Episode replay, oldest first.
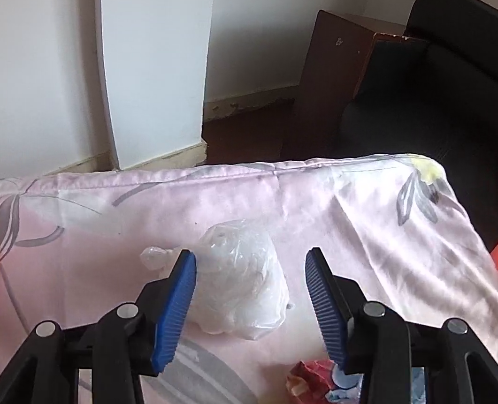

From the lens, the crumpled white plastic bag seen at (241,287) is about 13.3 centimeters away.
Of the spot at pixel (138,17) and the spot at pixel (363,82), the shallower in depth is the spot at pixel (138,17).
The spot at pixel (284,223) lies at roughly 20.9 centimeters from the camera.
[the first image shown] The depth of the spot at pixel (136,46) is 54.7 centimeters.
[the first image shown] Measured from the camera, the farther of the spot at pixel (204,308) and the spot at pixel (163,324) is the spot at pixel (204,308).
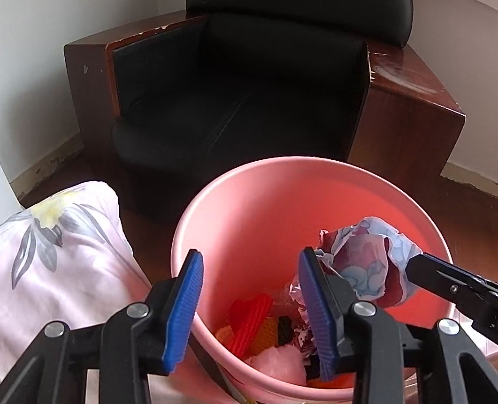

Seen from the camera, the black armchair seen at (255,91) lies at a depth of 79.0 centimeters.
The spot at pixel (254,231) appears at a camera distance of 30.7 centimeters.
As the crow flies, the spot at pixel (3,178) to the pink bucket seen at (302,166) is 84.0 centimeters.
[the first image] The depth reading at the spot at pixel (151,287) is 9.3 centimeters.
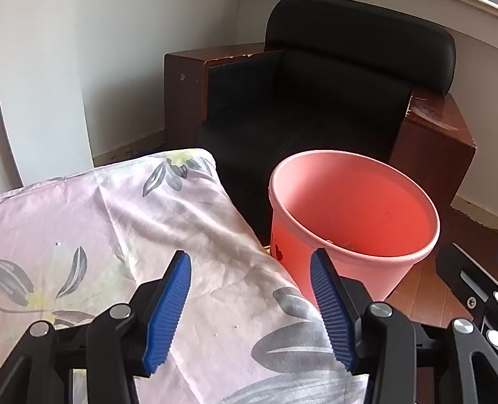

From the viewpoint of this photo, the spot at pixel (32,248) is 25.9 centimeters away.
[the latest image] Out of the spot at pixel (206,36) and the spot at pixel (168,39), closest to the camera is the spot at pixel (168,39).
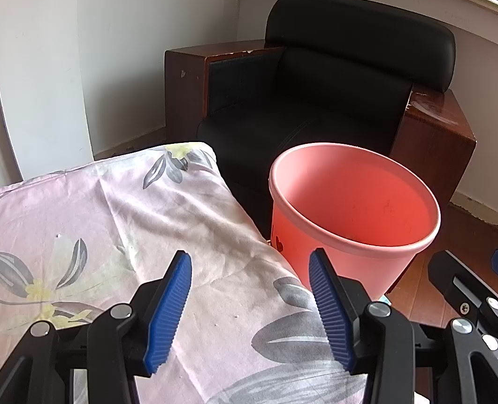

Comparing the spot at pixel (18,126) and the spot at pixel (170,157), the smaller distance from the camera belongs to the spot at pixel (170,157).
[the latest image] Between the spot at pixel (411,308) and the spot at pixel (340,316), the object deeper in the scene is the spot at pixel (411,308).
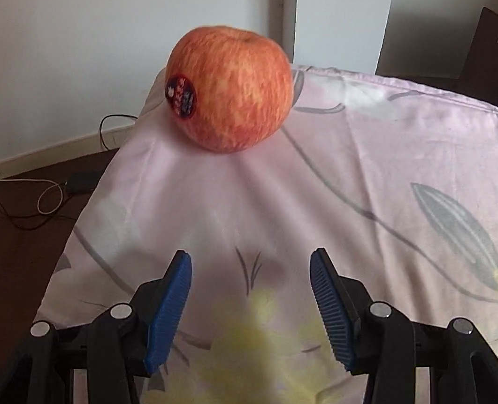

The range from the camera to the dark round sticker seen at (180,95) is 15.0 centimeters.
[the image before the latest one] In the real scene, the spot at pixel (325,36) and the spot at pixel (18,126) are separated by 113.7 centimeters, point to point.
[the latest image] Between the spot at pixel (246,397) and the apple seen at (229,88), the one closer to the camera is the spot at pixel (246,397).
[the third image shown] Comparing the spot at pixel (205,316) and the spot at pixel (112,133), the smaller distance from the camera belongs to the spot at pixel (205,316).
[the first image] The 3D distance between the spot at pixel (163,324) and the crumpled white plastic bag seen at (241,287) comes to 6.1 centimeters.
